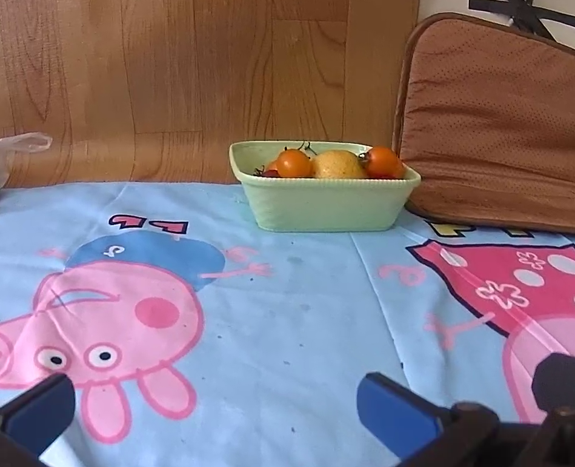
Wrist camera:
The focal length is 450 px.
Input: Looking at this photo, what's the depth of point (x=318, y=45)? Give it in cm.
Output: About 52.0 cm from the camera.
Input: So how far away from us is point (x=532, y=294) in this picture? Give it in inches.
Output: It's 13.0 in away.
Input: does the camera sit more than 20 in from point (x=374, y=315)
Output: no
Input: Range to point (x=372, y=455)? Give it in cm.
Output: I'd estimate 19.6 cm.
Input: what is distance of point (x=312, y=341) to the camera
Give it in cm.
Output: The camera is 27.1 cm from point (x=312, y=341).
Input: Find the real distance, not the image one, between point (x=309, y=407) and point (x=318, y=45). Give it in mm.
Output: About 438 mm, straight-line.
